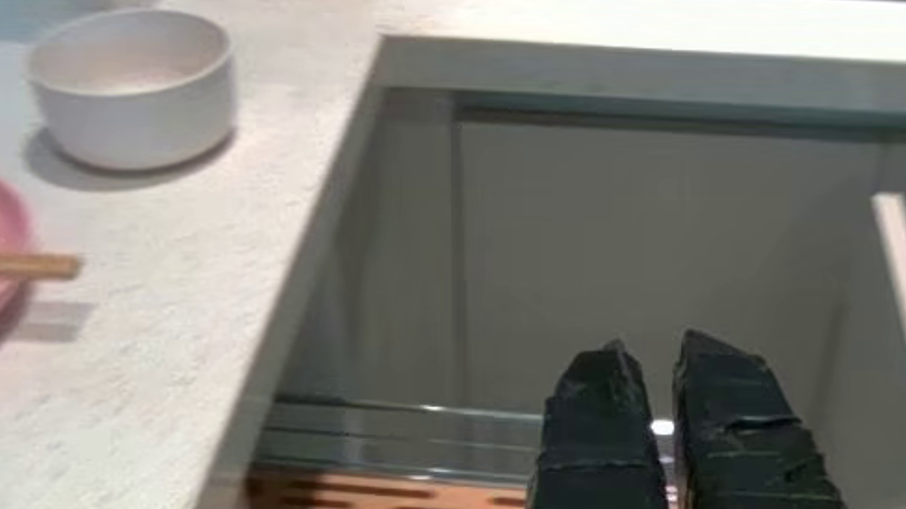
The physical width of the white bowl comes out to 10.2 centimetres.
